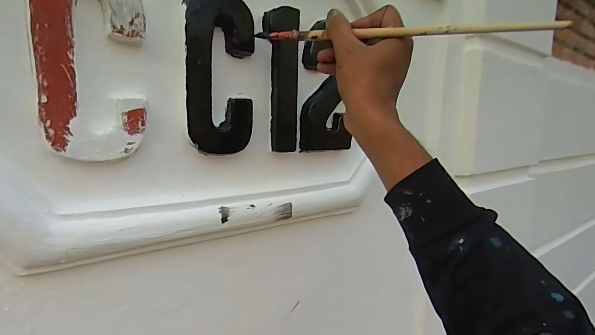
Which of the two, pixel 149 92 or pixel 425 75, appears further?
pixel 425 75

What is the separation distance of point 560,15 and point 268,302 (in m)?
1.382

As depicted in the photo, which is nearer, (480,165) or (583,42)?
(480,165)

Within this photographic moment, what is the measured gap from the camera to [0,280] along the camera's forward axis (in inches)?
12.95

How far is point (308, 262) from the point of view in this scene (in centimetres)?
55.5

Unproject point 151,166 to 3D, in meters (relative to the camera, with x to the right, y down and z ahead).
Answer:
(-0.174, -0.001, 0.396)

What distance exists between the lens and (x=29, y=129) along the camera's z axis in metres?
0.325

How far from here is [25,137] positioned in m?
0.322

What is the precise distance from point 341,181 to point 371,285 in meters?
0.247

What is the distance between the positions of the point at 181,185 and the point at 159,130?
71mm

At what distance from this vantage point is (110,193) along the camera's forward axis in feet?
1.222

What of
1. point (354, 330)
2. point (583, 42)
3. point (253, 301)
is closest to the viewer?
point (253, 301)

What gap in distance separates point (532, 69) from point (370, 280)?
2.200ft

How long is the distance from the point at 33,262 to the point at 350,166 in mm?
432

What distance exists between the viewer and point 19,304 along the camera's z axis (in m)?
0.337

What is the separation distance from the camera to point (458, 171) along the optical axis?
2.352 feet

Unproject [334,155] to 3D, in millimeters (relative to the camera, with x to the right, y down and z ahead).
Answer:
(60, -19, 548)

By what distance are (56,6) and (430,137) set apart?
2.135 feet

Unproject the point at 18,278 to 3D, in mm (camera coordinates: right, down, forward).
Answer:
(-280, 111, 334)

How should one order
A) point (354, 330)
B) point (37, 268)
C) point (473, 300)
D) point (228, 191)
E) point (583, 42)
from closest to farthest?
point (473, 300), point (37, 268), point (228, 191), point (354, 330), point (583, 42)

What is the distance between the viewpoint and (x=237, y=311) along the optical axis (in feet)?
1.646

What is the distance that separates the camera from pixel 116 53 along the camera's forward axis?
0.355 meters

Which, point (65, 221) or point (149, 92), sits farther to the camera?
point (149, 92)
